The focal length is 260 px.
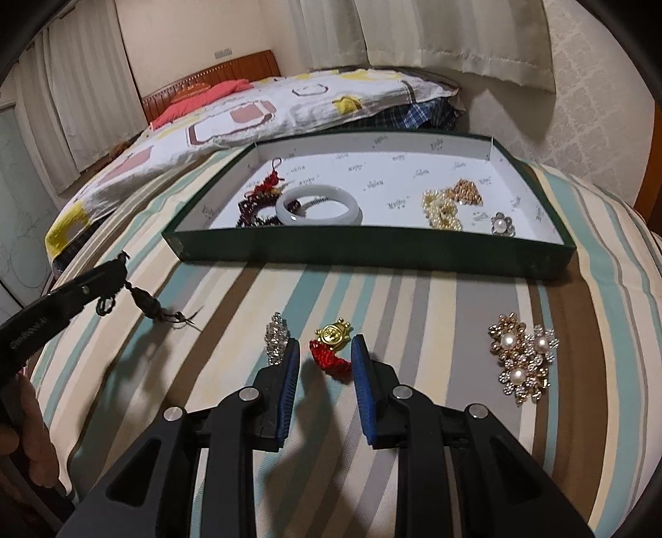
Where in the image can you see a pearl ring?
[502,224]

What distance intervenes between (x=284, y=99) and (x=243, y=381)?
2.631 feet

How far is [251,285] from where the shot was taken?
0.581 feet

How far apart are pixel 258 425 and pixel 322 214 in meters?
0.18

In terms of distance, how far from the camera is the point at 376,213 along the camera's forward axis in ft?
0.68

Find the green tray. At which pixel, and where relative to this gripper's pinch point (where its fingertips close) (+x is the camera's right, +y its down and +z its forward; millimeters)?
(372,253), offset (30, -56, 28)

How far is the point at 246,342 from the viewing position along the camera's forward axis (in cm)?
14.7

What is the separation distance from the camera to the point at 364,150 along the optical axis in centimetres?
29.5

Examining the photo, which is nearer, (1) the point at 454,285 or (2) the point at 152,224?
(1) the point at 454,285

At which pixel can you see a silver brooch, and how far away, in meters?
(276, 337), 0.139 meters

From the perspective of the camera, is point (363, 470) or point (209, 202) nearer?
point (363, 470)

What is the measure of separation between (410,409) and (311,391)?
0.07 m

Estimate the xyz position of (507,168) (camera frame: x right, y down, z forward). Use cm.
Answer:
(20.3, -12.7, 20.4)

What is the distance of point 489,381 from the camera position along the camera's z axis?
0.10 meters

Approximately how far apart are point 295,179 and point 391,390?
257 mm

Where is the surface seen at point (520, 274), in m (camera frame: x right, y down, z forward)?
(0.136, -0.006, 0.137)

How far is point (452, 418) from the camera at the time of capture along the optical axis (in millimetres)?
67

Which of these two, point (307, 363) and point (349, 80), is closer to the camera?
point (307, 363)

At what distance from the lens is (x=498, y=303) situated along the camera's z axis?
13.3 cm

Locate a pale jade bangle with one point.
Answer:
(319, 205)

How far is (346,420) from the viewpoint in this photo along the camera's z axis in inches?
4.30
